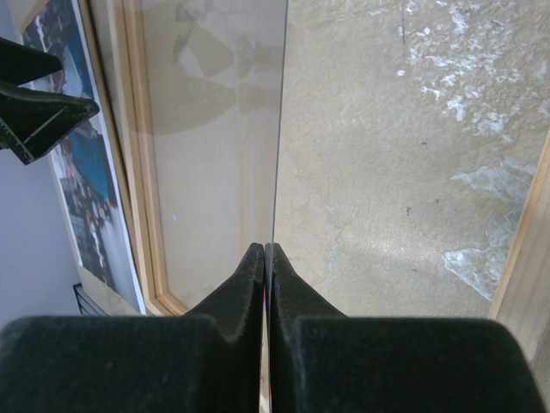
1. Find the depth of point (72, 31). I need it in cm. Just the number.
41.7
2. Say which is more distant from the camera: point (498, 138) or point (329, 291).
point (329, 291)
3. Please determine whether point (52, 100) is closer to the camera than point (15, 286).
Yes.
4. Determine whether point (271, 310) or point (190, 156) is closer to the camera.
point (271, 310)
